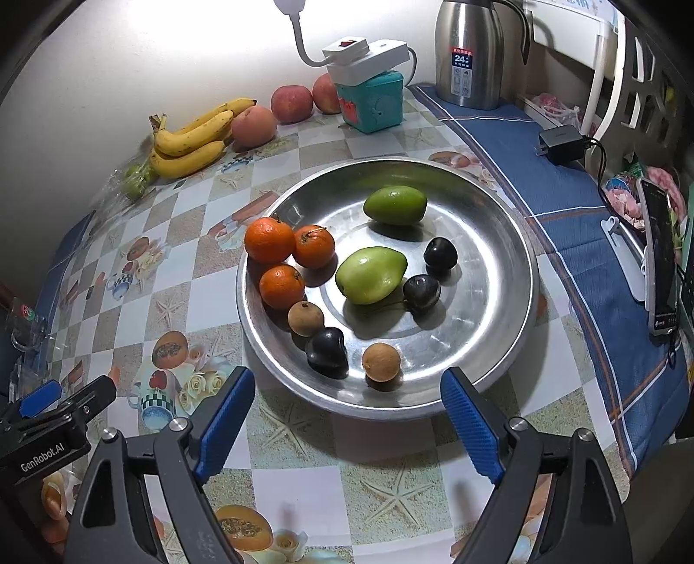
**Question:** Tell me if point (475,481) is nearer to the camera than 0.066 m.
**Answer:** No.

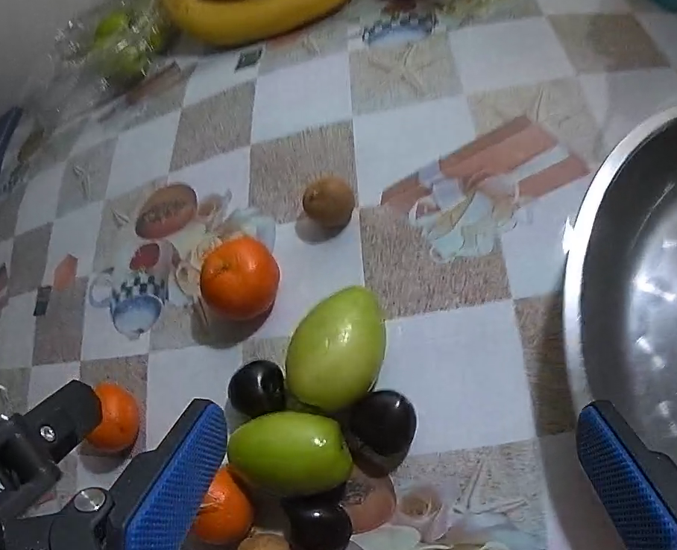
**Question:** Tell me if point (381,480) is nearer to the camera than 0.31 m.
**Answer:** Yes.

